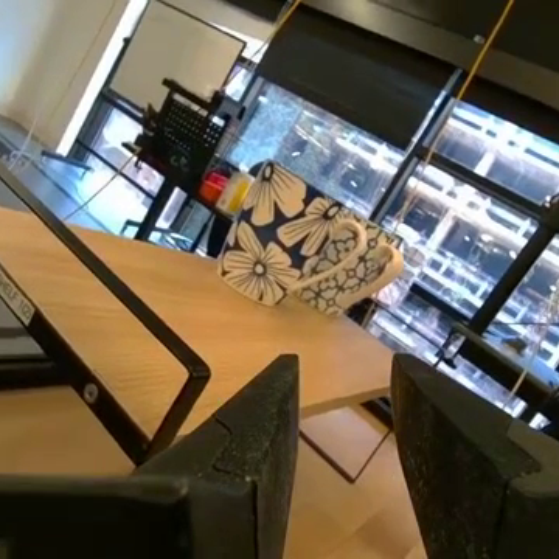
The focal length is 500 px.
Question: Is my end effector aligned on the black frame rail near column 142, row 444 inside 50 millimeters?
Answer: No.

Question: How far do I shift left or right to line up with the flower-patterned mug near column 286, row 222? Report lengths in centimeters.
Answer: 1.9 centimeters left.

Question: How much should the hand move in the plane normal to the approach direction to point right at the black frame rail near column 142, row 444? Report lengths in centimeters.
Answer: 6.7 centimeters left / 6.3 centimeters down.

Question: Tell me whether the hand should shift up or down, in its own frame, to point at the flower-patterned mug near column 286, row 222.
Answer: Down.

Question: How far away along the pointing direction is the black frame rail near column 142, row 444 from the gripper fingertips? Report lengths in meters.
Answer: Approx. 0.056 meters.

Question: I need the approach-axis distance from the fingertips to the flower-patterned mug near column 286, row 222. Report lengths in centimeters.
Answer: Approx. 29.8 centimeters.

